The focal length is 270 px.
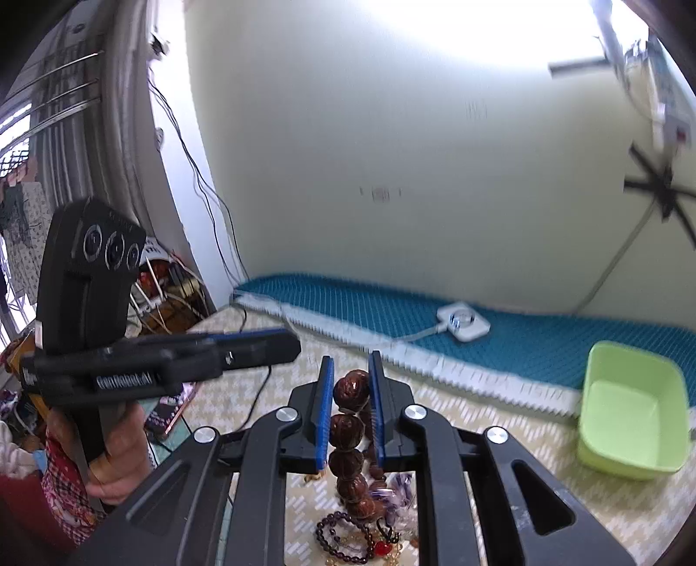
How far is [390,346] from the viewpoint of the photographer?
1.312 feet

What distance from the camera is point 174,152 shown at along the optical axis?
22.16 inches

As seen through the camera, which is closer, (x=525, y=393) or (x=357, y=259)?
(x=525, y=393)

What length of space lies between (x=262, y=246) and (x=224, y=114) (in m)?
0.38

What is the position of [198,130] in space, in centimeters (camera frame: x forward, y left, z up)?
(58.8, 45.1, 48.9)

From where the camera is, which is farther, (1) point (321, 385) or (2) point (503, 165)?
(2) point (503, 165)

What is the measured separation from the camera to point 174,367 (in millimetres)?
85

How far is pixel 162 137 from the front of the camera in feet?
1.70

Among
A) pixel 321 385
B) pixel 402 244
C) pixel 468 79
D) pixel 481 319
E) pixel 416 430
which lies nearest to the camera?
pixel 416 430

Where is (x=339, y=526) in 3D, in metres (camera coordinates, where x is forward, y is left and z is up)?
(0.177, 0.011, -0.206)

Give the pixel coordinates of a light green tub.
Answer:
(631,418)

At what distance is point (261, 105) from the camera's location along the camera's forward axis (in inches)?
17.59

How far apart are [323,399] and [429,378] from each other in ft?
0.90

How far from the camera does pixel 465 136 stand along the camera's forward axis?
0.984 feet

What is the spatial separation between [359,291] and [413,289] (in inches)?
4.97

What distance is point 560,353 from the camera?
0.948 ft

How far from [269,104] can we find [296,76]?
0.307 feet

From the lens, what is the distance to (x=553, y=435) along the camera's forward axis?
19.5cm
